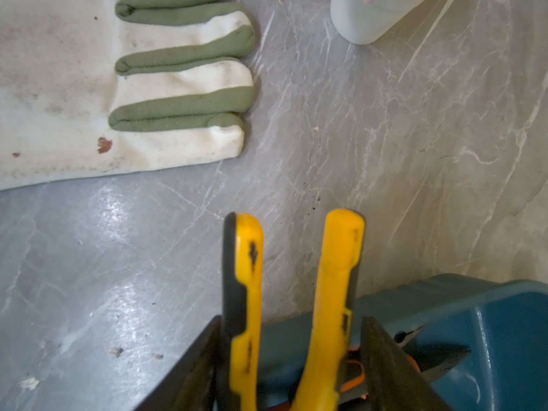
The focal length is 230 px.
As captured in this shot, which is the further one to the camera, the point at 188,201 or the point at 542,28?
the point at 542,28

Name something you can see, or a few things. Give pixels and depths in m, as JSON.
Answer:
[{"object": "glove", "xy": [48, 107], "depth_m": 0.149}, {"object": "pot", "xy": [362, 21], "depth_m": 0.155}]

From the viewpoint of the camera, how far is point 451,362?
175 mm

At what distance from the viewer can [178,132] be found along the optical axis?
15.8 centimetres

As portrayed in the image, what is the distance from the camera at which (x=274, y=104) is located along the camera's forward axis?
17.4 cm

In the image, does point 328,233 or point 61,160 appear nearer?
point 328,233

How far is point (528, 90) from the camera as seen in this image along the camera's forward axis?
200 millimetres

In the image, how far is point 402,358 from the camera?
0.068 metres

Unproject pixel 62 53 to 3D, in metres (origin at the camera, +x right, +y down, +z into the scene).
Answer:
(-0.131, -0.088, 0.150)

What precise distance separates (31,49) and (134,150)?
3.11 inches

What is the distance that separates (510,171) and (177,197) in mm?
291

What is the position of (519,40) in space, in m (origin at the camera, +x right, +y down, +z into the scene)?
(0.238, -0.149, 0.200)

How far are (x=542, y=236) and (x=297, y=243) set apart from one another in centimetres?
23.9

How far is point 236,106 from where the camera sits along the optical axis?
15.9cm

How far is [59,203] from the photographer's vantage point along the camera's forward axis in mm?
160

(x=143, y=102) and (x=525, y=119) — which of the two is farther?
(x=525, y=119)

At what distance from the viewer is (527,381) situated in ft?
0.542

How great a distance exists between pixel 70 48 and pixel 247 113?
11.3 cm
